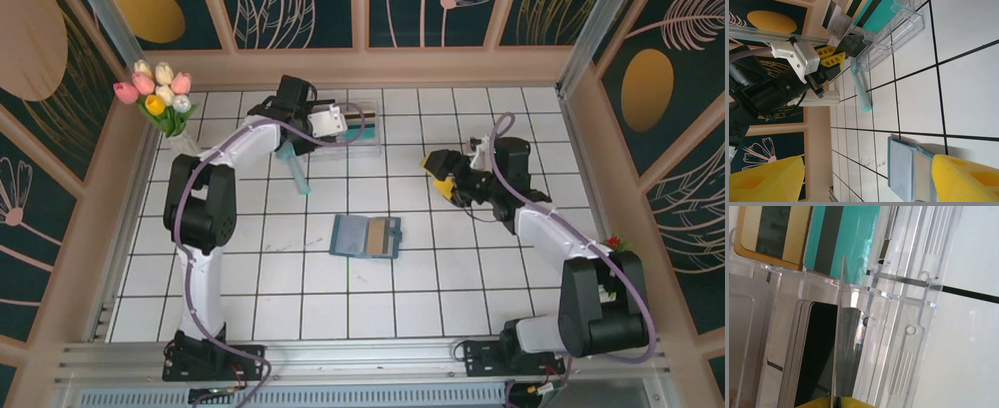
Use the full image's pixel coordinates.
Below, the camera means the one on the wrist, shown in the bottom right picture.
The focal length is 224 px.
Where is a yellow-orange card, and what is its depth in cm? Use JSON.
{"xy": [771, 224], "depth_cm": 9.9}
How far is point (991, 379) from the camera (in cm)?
13.2
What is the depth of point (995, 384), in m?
0.131
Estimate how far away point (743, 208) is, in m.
0.092
